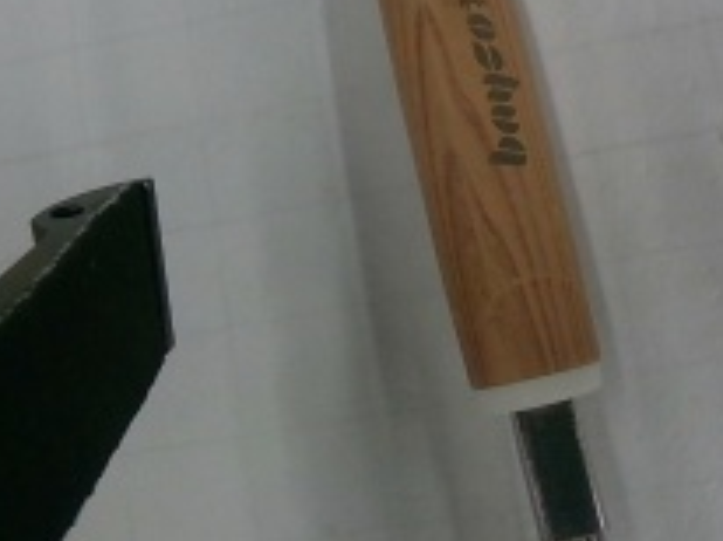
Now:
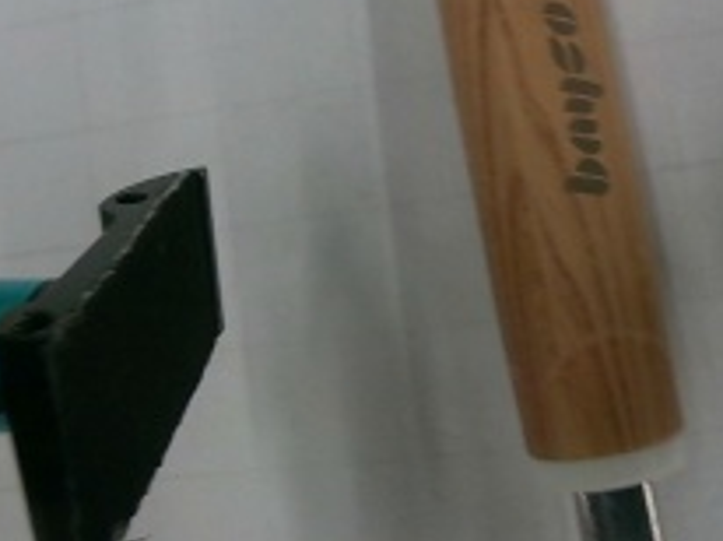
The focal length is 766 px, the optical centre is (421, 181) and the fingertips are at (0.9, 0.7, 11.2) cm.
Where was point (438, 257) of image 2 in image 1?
[394, 237]
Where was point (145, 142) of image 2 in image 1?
[137, 152]
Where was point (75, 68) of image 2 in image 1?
[74, 93]
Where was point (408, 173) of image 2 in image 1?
[367, 168]
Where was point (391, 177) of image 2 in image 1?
[351, 172]
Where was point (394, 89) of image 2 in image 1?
[351, 98]
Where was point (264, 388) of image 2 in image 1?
[245, 360]
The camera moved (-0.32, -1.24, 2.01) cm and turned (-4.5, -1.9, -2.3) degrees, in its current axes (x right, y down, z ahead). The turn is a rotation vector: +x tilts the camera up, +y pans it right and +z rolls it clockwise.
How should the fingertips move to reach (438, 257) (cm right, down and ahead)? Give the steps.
Match in image 1: (394, 237)
Lens distortion: small
With the camera's turn undone = (394, 237) rotated by (4.5, 1.9, 2.3) degrees = (418, 176)
Disparity in y = 176 − 257 = -81 px
Pixels from centre = 176 − 181 = -5 px
Depth = (focal length × move down − pixels from centre × move ahead) / disparity = (766 × (-1.24) − (-5) × 2.01) / (-81) = (-949.84 − (-10.05)) / (-81) = -939.79 / (-81) = 11.6 cm
Right of the camera = (x − centre x) × depth / focal length = (438 − 421) × 11.6 / 766 = 0.3 cm
Down from the camera = (y − centre y) × depth / focal length = (257 − 181) × 11.6 / 766 = 1.2 cm
Offset = (right, down, depth) − fingertips = (0.3, 1.2, 11.6) − (0.9, 0.7, 11.2) = (-0.6, 0.5, 0.4) cm
Between the fingers? yes
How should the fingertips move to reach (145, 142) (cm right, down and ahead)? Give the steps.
Match in image 1: (137, 152)
Lens distortion: small
With the camera's turn undone = (137, 152) rotated by (4.5, 1.9, 2.3) degrees = (166, 81)
Disparity in y = 81 − 142 = -61 px
Pixels from centre = 81 − 181 = -100 px
Depth = (focal length × move down − pixels from centre × move ahead) / disparity = (766 × (-1.24) − (-100) × 2.01) / (-61) = (-949.84 − (-201)) / (-61) = -748.84 / (-61) = 12.3 cm
Right of the camera = (x − centre x) × depth / focal length = (145 − 421) × 12.3 / 766 = -4.4 cm
Down from the camera = (y − centre y) × depth / focal length = (142 − 181) × 12.3 / 766 = -0.6 cm
Offset = (right, down, depth) − fingertips = (-4.4, -0.6, 12.3) − (0.9, 0.7, 11.2) = (-5.3, -1.3, 1.1) cm
Between the fingers? no
